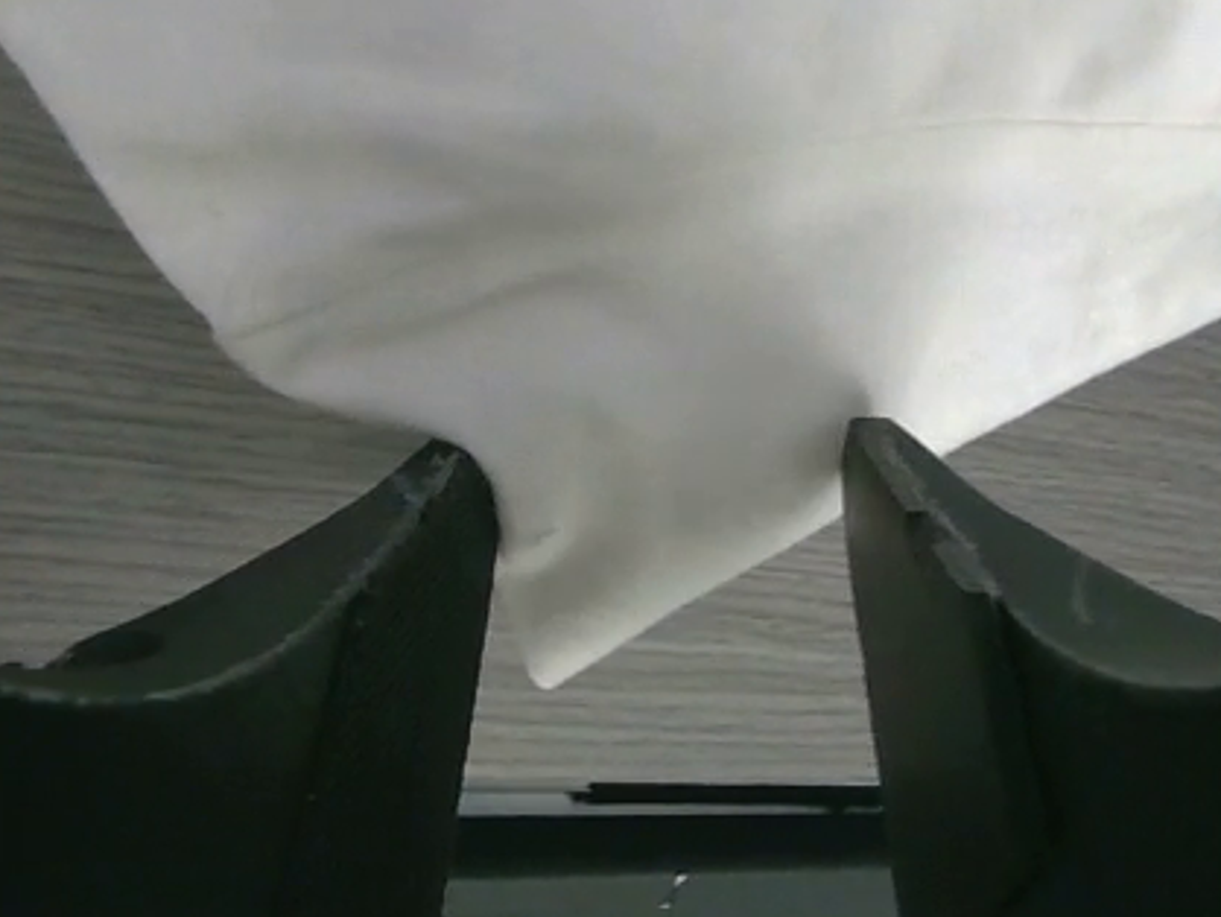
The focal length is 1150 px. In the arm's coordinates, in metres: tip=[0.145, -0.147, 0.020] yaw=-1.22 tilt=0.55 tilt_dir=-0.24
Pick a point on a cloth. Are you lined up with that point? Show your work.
Cloth: pixel (641, 39)
Going straight down, the gripper lands at: (679, 445)
Error right in the picture ≈ -0.004 m
Error up in the picture ≈ 0.053 m
Picture right, in the arm's axes = (cos(yaw), sin(yaw)) = (cos(-1.22), sin(-1.22)) = (0.344, -0.939)
Picture up, in the arm's axes = (-sin(yaw), cos(yaw)) = (0.939, 0.344)
Move = error right · picture right + error up · picture up = -0.004 · (0.344, -0.939) + 0.053 · (0.939, 0.344) = (0.048, 0.022) m
Target = tip + move = (0.145, -0.147) + (0.048, 0.022) = (0.193, -0.125) m
Length of the move = √(0.048² + 0.022²) = 0.053 m
Lined up (within 0.02 m)? 0.053 ≥ 0.02, so no
